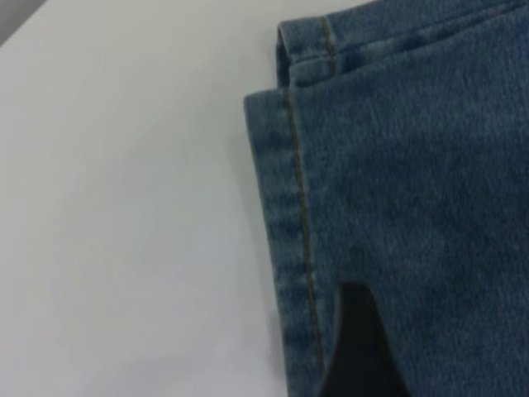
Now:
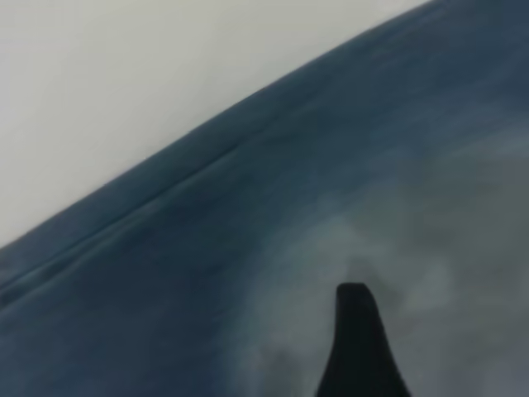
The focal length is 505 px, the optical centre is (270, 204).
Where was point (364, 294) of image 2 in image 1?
on the gripper
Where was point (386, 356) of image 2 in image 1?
on the gripper
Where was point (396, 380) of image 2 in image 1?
on the gripper
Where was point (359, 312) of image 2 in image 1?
on the gripper
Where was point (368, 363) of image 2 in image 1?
on the gripper
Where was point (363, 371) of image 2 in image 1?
on the gripper
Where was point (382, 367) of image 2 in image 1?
on the gripper
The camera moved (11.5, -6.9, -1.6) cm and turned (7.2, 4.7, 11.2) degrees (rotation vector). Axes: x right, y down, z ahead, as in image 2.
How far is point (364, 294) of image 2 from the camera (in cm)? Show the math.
Match in image 1: it moves with the camera, so can't triangulate
Depth by eye ≈ 11.8 cm
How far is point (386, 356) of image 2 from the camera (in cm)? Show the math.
Match in image 1: it moves with the camera, so can't triangulate
Depth by eye ≈ 9.2 cm
